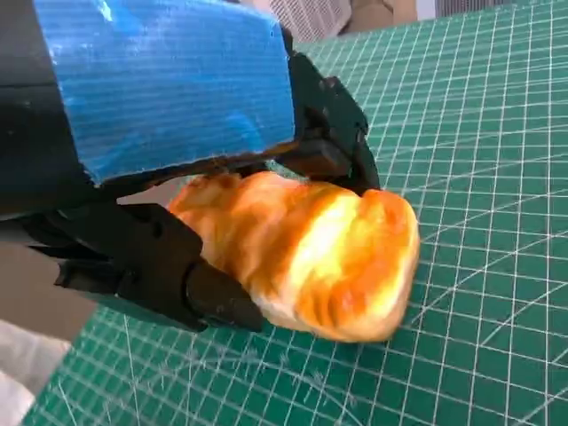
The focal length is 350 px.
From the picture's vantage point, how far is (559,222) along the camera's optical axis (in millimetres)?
128

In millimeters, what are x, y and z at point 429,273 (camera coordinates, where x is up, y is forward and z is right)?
(-23, 136, 58)

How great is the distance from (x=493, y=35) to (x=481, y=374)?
19.7 centimetres

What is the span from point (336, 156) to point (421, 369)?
7.9 centimetres

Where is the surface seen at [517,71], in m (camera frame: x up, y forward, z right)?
(0.076, 0.182, 0.124)

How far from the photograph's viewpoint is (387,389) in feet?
0.388

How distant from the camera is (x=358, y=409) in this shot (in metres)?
0.118

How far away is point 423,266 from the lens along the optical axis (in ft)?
0.455

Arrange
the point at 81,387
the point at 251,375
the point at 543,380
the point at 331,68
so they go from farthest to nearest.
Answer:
the point at 331,68, the point at 81,387, the point at 251,375, the point at 543,380

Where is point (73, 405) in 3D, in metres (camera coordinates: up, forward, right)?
(-0.092, 0.168, -0.102)

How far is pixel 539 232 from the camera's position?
5.08 inches

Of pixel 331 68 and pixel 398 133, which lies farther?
pixel 331 68

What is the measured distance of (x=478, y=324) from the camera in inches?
4.68

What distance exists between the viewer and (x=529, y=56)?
185 millimetres

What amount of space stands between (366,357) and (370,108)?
145 millimetres

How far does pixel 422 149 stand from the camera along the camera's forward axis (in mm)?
176

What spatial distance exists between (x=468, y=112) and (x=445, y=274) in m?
0.094

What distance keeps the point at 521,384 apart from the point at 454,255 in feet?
0.158

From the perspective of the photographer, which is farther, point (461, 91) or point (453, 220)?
point (461, 91)

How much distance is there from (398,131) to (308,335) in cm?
11.8

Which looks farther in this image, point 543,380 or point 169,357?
point 169,357

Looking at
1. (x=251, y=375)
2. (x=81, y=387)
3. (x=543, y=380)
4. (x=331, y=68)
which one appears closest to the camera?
(x=543, y=380)

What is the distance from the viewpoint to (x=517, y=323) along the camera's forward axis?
115 millimetres
